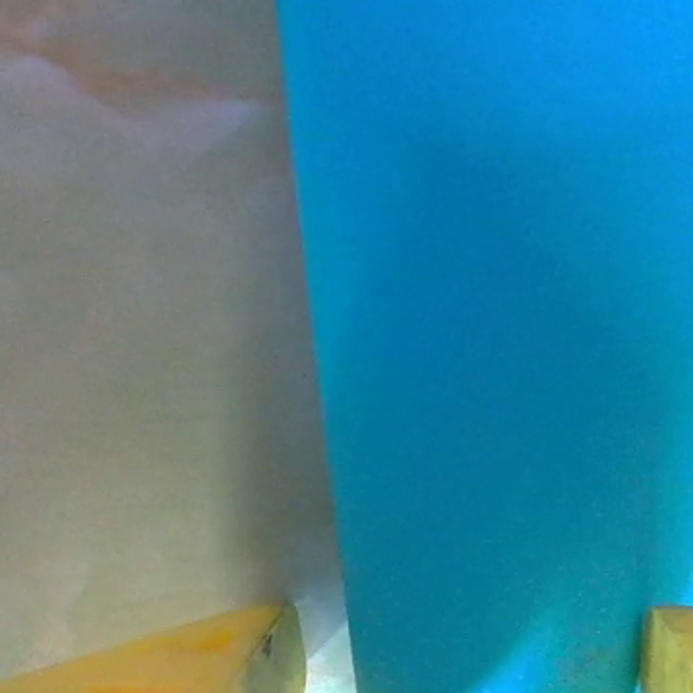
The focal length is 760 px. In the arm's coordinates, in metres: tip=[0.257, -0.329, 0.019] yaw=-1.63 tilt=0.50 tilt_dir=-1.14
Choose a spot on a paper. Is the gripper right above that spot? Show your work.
Paper: pixel (595, 281)
Spot straight below the gripper: (466, 591)
Offset right in the picture ~ 0.016 m
Offset up in the picture ~ 0.038 m
Picture right, in the arm's axes = (cos(yaw), sin(yaw)) = (cos(-1.63), sin(-1.63)) = (-0.059, -0.998)
Picture up, in the arm's axes = (-sin(yaw), cos(yaw)) = (0.998, -0.059)
Move = offset right * picture right + offset up * picture up = 0.016 * (-0.059, -0.998) + 0.038 * (0.998, -0.059) = (0.037, -0.018) m
Goal = tip + move = (0.257, -0.329) + (0.037, -0.018) = (0.294, -0.347) m
Distance to move = sqrt(0.037**2 + (-0.018)**2) = 0.041 m
Lined up (within 0.02 m)? 0.041 >= 0.02, so no
